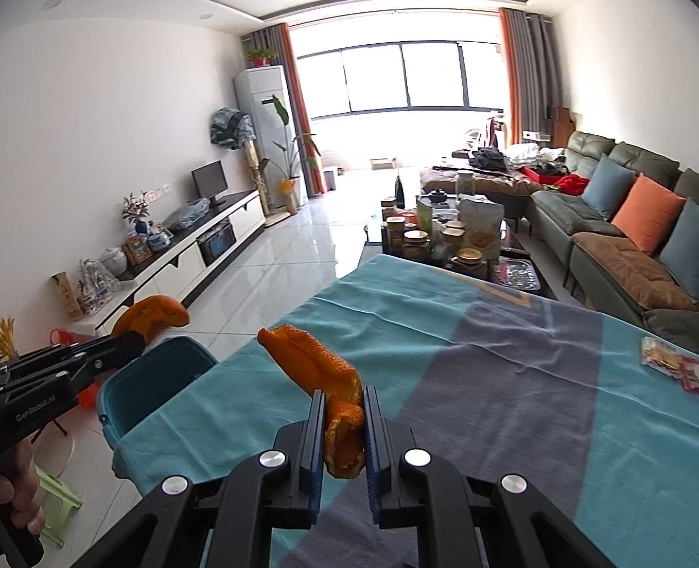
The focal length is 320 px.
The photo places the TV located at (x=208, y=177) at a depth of 248 cm.
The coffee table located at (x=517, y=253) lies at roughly 108 cm from the camera.
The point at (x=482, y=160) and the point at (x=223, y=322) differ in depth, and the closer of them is the point at (x=223, y=322).
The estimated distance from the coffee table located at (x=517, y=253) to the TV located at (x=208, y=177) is 248 cm.
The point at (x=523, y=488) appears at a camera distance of 6 cm.
